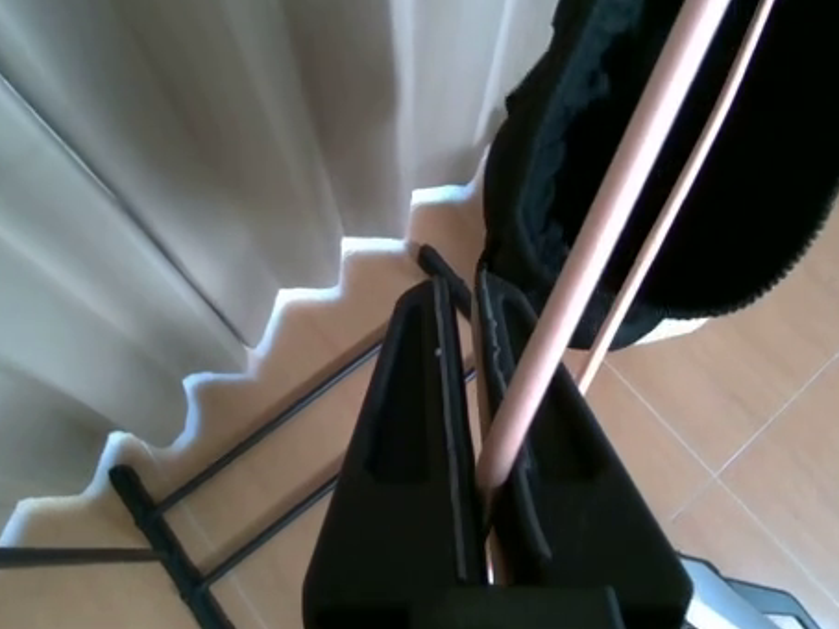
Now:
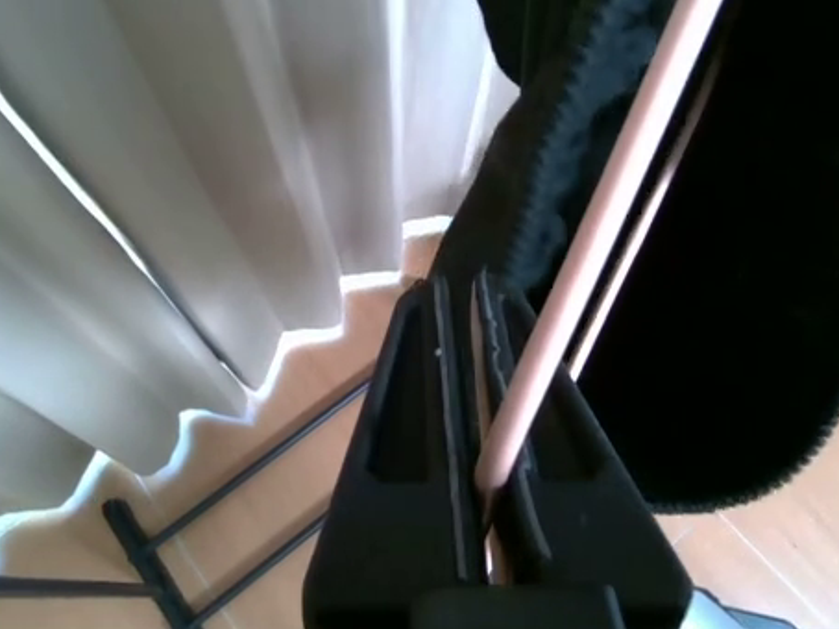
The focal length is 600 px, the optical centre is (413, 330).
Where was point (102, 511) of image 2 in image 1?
[109, 477]
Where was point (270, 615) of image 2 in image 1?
[277, 579]
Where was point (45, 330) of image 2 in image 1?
[46, 302]
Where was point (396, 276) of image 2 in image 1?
[400, 242]
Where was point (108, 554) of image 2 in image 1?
[115, 518]
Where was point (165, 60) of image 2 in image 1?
[160, 24]
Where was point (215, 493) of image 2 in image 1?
[221, 459]
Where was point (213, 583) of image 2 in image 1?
[220, 547]
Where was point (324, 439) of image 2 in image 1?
[330, 406]
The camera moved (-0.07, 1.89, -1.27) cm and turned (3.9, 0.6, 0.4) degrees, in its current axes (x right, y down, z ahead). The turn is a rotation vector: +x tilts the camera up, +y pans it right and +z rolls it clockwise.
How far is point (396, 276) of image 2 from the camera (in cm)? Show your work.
Match in image 1: (400, 242)
Lens distortion: small
Without the rotation = (400, 242) rotated by (-3.9, -0.6, -0.4) degrees = (393, 283)
Disparity in y = 283 - 276 = 7 px, too small to triangulate
Estimated depth: about 131.9 cm
